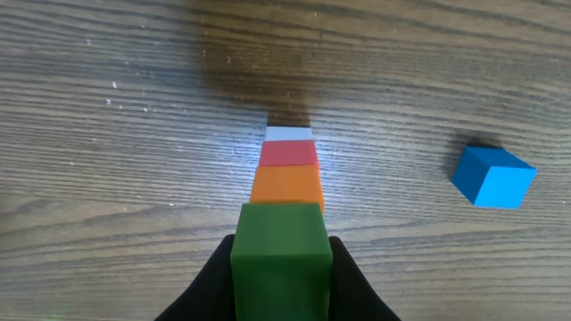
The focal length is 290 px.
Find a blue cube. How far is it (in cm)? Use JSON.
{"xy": [492, 175], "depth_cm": 15.6}
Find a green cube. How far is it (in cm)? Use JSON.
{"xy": [281, 240], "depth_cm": 8.0}
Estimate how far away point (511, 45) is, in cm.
15.1
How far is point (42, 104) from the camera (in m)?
0.166
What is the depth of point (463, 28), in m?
0.147
